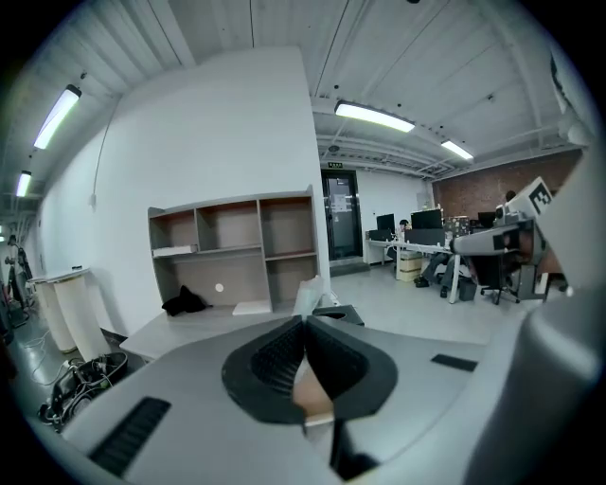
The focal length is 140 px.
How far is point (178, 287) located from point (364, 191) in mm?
4130

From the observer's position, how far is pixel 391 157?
296.5 cm

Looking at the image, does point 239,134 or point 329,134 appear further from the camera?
point 329,134

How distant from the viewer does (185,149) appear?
0.652 metres

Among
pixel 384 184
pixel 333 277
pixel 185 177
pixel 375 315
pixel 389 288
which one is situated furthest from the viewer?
pixel 384 184

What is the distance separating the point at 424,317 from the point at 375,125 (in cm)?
303.5

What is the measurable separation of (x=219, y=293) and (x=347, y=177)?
3901 millimetres

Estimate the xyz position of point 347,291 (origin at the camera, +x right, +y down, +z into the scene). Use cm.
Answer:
(81.2, 85.2, 241.7)

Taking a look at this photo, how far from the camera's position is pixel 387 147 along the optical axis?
7.687 ft

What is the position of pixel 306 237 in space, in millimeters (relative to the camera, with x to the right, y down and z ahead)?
(26, -38, 810)

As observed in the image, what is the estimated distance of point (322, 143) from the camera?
224.4cm

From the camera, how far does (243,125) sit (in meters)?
0.703

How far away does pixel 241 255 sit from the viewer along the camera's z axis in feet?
2.482

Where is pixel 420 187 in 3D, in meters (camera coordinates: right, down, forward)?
(4.044, -1.937, 3.802)

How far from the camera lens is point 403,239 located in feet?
7.656

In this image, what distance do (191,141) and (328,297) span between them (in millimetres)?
1309

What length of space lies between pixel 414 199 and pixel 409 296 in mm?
3626

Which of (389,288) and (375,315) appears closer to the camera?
(375,315)

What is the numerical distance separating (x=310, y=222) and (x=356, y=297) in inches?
72.44

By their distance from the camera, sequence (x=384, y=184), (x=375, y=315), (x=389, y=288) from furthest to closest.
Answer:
(x=384, y=184) > (x=389, y=288) > (x=375, y=315)

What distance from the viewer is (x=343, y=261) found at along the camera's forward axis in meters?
3.695

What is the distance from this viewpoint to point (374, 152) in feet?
9.427

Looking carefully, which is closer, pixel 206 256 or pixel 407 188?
pixel 206 256
